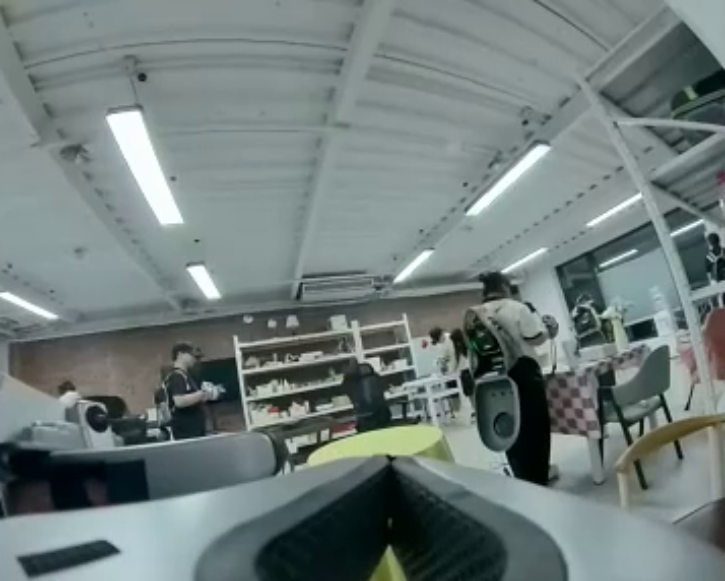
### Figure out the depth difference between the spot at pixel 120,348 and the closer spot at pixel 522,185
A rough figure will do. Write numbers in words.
one hundred twelve centimetres

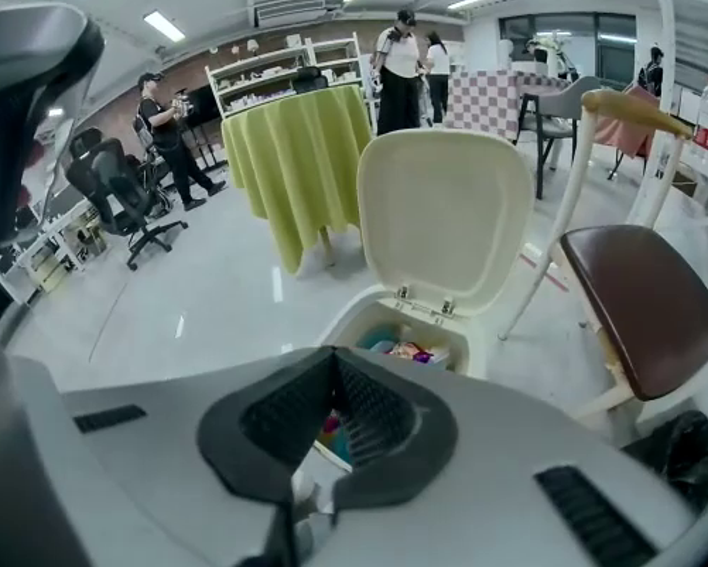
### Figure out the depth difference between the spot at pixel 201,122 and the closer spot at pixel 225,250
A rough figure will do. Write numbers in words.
one hundred fifty-eight centimetres

